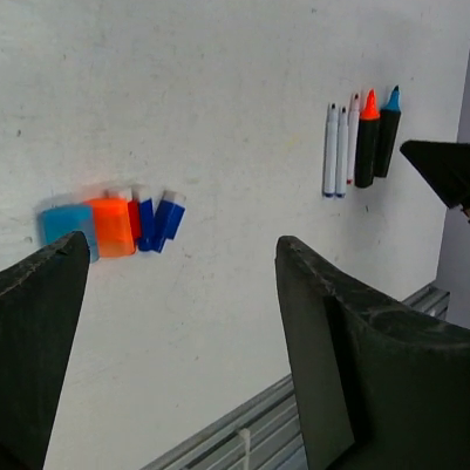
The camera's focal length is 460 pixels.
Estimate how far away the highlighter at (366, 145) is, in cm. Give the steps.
True size ≈ 10.0 cm
Edges: (362, 188), (373, 89)
Size in the image = √((373 − 362)² + (188 − 89)²) = 100 px
Distance from the camera = focal length × true size / size in the image = 460 × 10.0 / 100 = 46.0 cm
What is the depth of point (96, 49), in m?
0.248
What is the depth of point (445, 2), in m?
0.569
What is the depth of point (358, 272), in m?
0.528
